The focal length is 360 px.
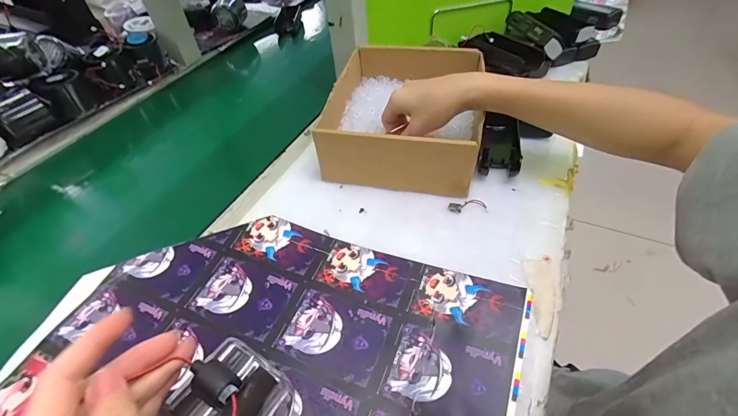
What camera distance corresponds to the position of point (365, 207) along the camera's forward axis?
37.8cm

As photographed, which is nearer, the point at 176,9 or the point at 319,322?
the point at 319,322

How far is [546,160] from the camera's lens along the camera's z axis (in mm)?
413

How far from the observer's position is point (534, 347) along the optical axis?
27.6 centimetres

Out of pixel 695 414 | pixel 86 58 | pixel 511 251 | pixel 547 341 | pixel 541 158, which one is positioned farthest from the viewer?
pixel 86 58

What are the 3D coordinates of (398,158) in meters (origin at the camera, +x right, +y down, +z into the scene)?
(0.030, -0.051, 0.362)

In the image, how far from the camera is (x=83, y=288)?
1.088 feet

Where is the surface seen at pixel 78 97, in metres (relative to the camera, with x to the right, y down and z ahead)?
(-0.435, -0.166, 0.532)

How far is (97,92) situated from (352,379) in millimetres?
596

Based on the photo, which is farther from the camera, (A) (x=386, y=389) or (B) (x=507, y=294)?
(B) (x=507, y=294)

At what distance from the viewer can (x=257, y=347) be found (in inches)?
11.32

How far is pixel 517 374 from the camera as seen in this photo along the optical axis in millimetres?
252

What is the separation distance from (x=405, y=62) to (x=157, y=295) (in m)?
0.41

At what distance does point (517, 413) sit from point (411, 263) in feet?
0.45

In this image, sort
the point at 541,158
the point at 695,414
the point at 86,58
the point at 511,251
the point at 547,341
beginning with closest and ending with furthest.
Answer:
the point at 695,414, the point at 547,341, the point at 511,251, the point at 541,158, the point at 86,58

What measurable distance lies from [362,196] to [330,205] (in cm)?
3.6

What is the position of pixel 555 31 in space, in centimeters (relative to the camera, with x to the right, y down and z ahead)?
(26.5, -24.9, 50.4)

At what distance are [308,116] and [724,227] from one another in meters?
0.78

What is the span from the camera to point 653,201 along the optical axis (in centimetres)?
115.5

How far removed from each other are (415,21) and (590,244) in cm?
97.4

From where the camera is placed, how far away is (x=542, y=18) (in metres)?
0.53

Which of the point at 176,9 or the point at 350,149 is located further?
the point at 176,9

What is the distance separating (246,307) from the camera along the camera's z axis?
0.31m
